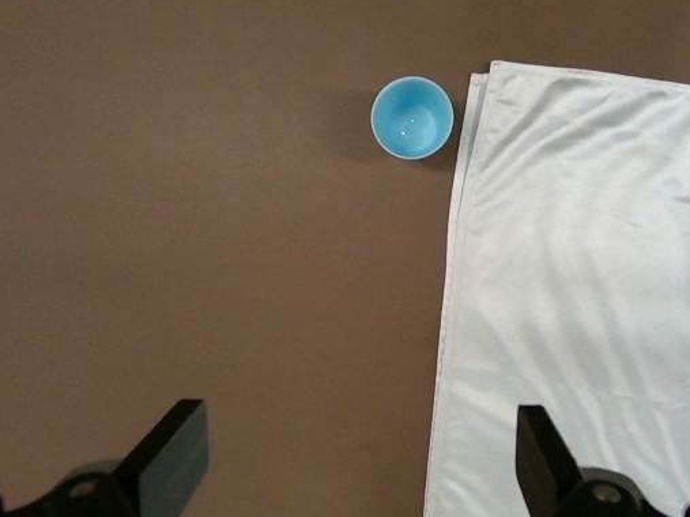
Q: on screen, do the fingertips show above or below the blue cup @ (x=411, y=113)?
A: below
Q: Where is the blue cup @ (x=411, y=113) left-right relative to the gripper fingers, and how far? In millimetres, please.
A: 26 millimetres to the right
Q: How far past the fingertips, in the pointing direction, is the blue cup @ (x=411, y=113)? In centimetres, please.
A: about 42.2 centimetres
